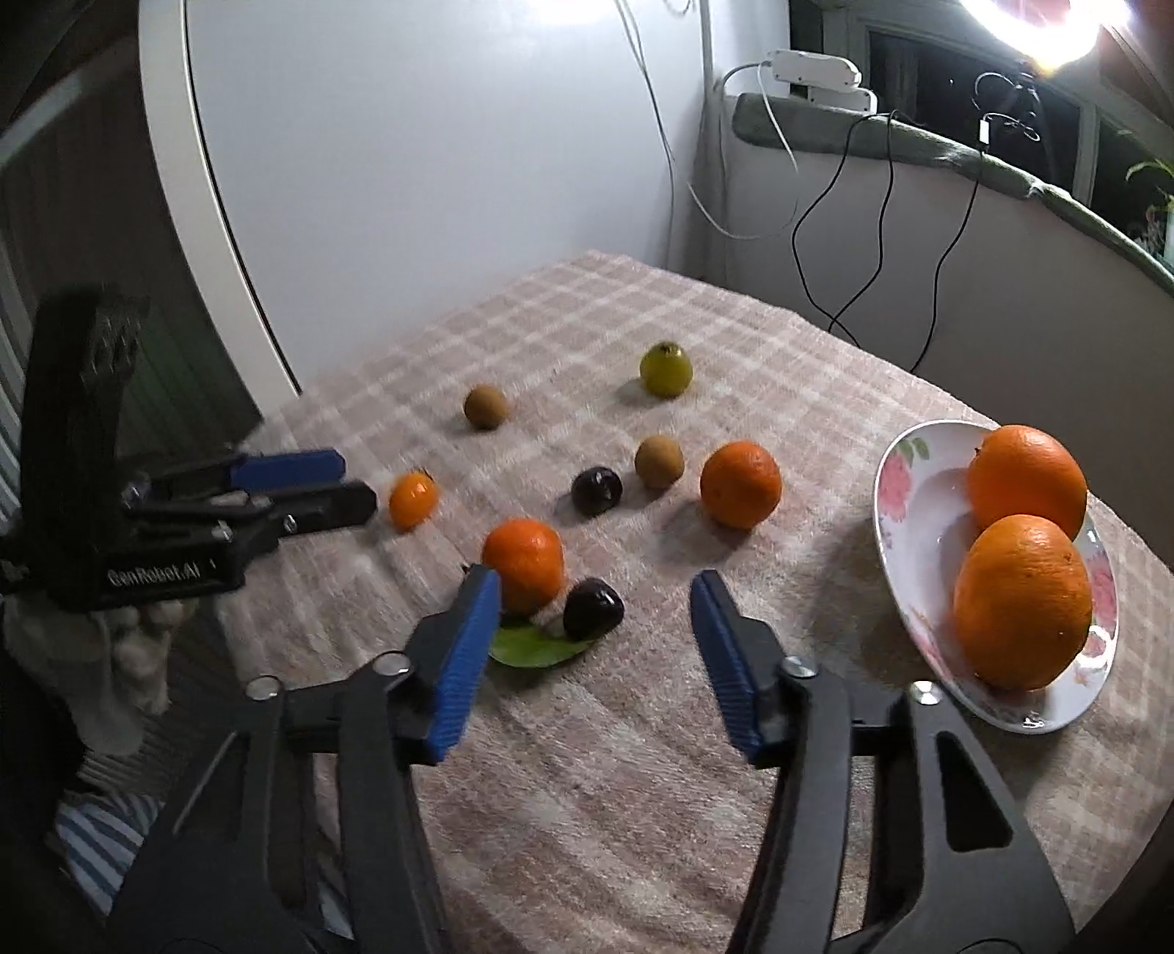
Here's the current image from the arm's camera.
The flowered white plate at x=923, y=521 doesn't move. Which way, right or left, does the green fruit at x=666, y=369 need to travel in the image to reach it?

Right

where is the green leaf at x=523, y=647 relative to the green fruit at x=666, y=369 in camera left/right, up/down, forward/back terms? No need to be exact.

Left 72mm / down 126mm / back 114mm

Imagine someone sliding the pinkish-beige checked cloth at x=596, y=813 over to the flowered white plate at x=923, y=521. Right or left, in the image?

Right

Is the green fruit at x=666, y=369 broader than 80mm?

No

When the flowered white plate at x=923, y=521 is the comparison point, does the pinkish-beige checked cloth at x=596, y=813 sit closer to the camera or farther from it?

Closer

